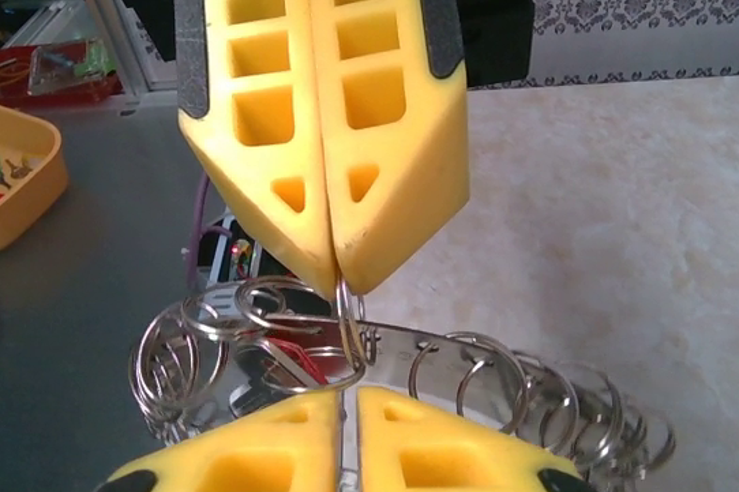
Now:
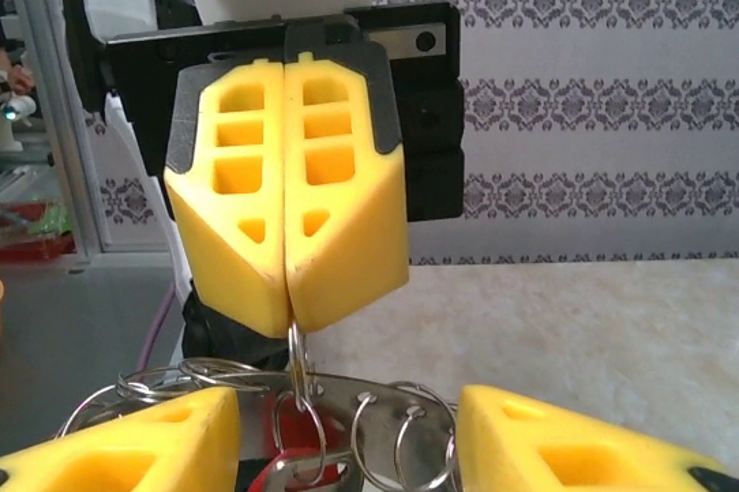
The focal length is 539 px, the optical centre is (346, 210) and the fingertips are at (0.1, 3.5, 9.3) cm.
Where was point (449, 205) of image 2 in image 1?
[512, 66]
